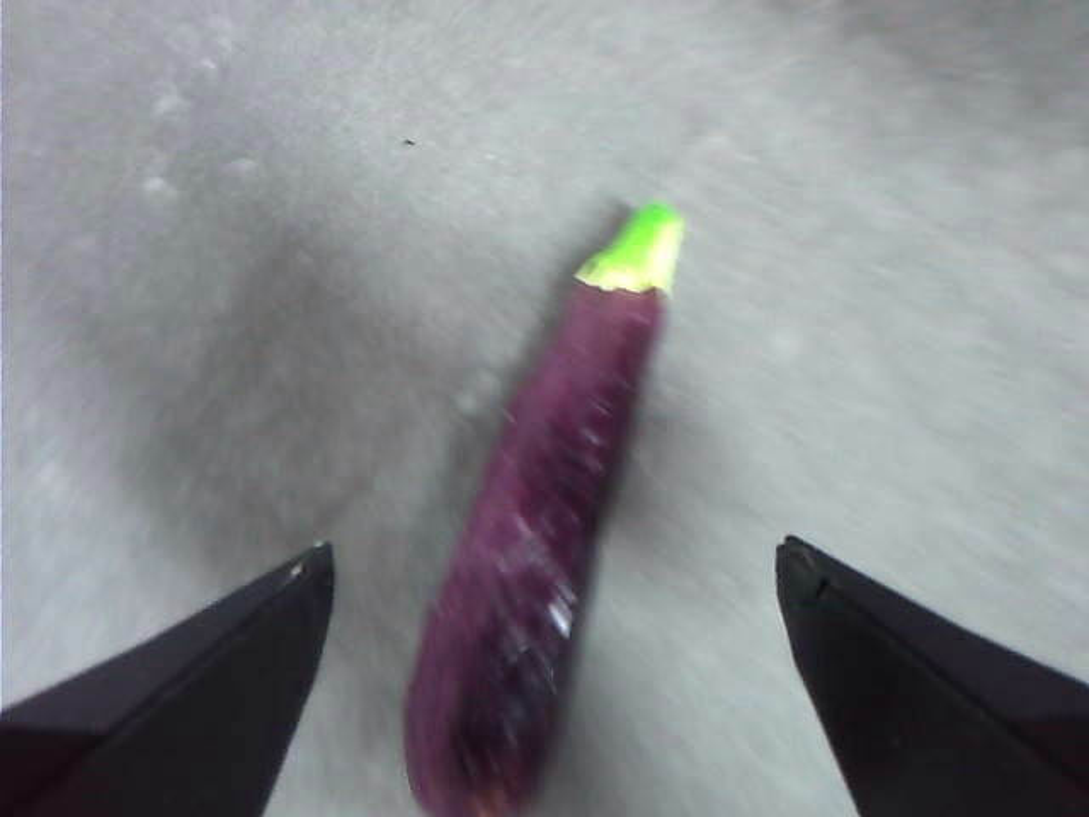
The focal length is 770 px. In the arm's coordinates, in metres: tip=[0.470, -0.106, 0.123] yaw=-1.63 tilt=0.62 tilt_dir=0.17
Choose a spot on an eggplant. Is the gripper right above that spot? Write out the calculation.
Eggplant: pixel (545, 530)
Going straight down, the gripper lands at: (615, 580)
Error right in the image ~ -0.015 m
Error up in the image ~ 0.013 m
Image right, in the arm's axes = (cos(yaw), sin(yaw)) = (cos(-1.63), sin(-1.63)) = (-0.059, -0.998)
Image up, in the arm's axes = (-sin(yaw), cos(yaw)) = (0.998, -0.059)
Move = error right * image right + error up * image up = -0.015 * (-0.059, -0.998) + 0.013 * (0.998, -0.059) = (0.014, 0.014) m
Target = tip + move = (0.470, -0.106) + (0.014, 0.014) = (0.484, -0.092) m
Length of the move = sqrt(0.014**2 + 0.014**2) = 0.01980 m
Lined up (within 0.02 m)? 0.01980 < 0.02, so yes
